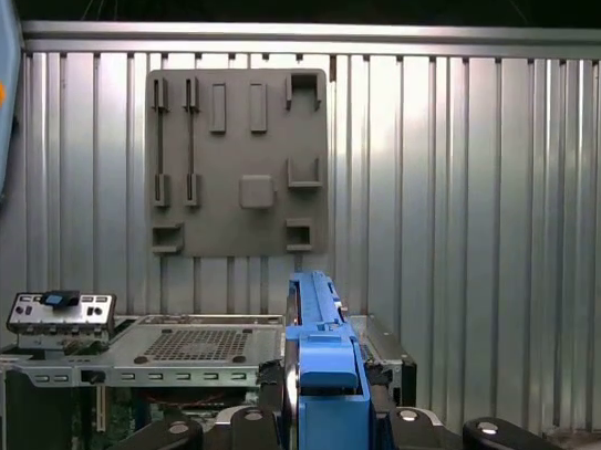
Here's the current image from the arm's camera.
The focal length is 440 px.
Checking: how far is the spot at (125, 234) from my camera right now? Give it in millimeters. 515
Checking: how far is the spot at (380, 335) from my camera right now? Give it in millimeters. 444
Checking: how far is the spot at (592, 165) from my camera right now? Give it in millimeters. 536
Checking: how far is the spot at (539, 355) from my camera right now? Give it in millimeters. 538
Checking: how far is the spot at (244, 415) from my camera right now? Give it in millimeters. 112
